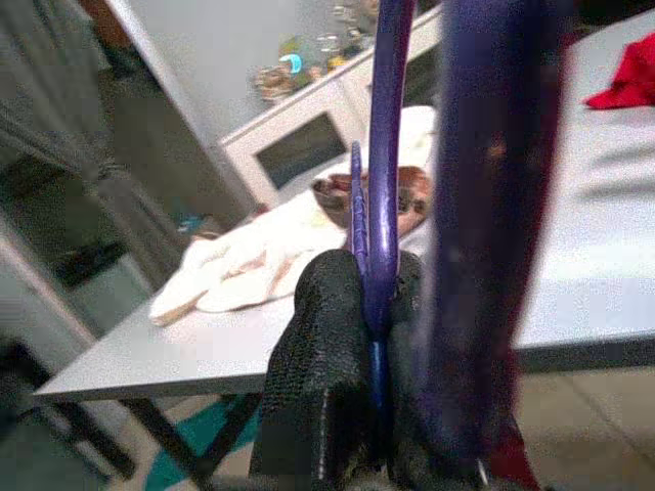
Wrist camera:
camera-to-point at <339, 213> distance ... 40 centimetres.
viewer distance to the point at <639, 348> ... 16 centimetres.
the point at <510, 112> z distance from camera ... 5 centimetres.
